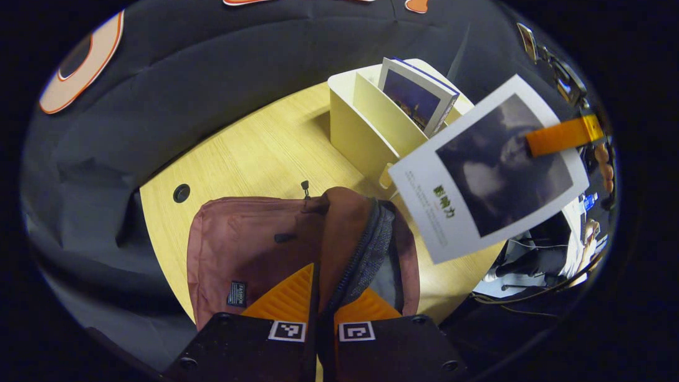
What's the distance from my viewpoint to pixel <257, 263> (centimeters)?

27.4 centimetres

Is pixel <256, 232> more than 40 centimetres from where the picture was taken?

No

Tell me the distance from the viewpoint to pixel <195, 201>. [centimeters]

36.7 centimetres

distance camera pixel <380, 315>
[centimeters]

8.1 centimetres

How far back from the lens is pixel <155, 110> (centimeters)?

22.8 centimetres

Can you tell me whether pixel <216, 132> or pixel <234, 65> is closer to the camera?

Pixel <234, 65>

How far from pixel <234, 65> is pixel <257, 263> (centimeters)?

42.5 centimetres

